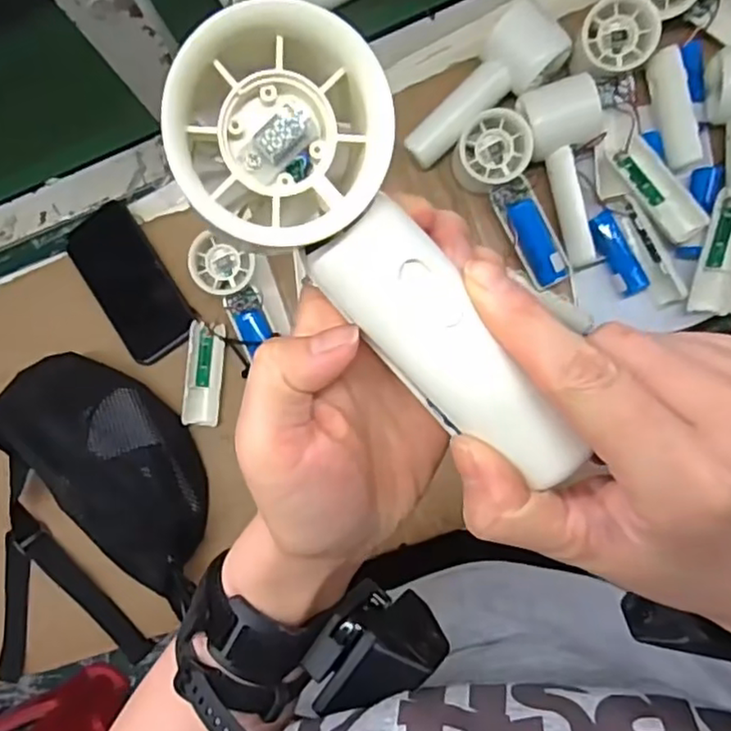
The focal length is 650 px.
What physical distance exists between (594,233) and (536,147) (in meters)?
0.09

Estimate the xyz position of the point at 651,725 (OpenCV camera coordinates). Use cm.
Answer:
(9.5, 12.2, 22.2)

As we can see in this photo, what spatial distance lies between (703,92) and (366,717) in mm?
568

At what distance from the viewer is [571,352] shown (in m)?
0.17

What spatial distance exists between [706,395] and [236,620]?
0.562ft

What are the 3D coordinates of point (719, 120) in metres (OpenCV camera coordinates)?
(0.279, -0.193, 0.571)

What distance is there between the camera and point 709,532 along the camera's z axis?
16.2 cm

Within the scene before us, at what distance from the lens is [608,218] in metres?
0.58

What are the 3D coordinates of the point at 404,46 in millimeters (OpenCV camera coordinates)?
(31, -286, 620)

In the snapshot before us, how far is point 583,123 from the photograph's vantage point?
0.55 metres

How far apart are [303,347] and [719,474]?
0.351 ft

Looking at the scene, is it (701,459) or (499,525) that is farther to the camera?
(499,525)

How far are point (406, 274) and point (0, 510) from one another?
1.974 ft

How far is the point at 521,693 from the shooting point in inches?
9.33

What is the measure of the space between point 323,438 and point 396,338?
37mm

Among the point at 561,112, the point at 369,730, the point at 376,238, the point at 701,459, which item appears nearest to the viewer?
the point at 701,459

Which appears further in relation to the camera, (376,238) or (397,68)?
(397,68)

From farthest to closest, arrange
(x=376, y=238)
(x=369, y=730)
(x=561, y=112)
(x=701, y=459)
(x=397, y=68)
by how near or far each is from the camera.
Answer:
1. (x=397, y=68)
2. (x=561, y=112)
3. (x=369, y=730)
4. (x=376, y=238)
5. (x=701, y=459)

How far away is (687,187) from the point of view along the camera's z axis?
583 millimetres

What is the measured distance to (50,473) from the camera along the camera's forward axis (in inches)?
19.98

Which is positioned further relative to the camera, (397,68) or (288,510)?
(397,68)

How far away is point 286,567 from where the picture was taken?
22.0 centimetres

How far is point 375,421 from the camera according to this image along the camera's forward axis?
0.22 meters
